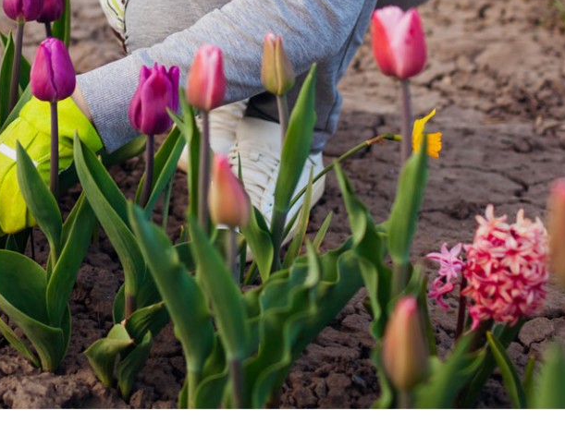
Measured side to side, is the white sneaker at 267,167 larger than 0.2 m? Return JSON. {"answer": false}
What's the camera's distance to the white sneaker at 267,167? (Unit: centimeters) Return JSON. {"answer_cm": 197.4}
